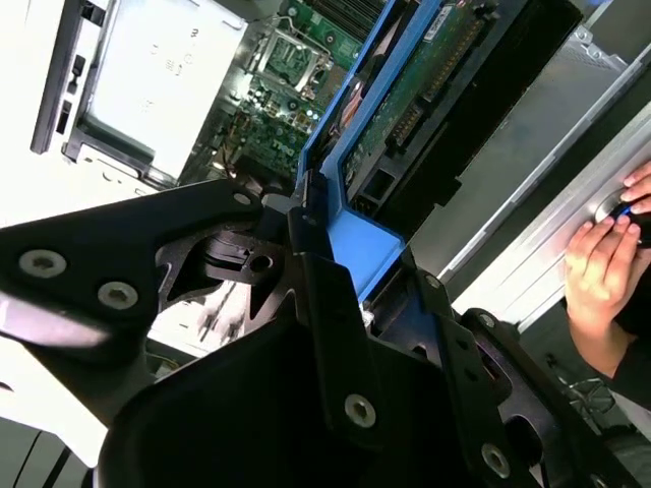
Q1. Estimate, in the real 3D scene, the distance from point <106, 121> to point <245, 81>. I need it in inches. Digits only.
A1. 6.3

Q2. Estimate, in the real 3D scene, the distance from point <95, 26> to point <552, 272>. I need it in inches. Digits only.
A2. 22.8

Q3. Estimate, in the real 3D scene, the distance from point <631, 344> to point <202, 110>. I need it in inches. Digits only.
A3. 30.2

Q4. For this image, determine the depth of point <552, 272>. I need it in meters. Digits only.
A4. 0.553

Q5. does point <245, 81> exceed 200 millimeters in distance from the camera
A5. Yep.

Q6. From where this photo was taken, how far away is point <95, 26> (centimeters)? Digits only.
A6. 25.5

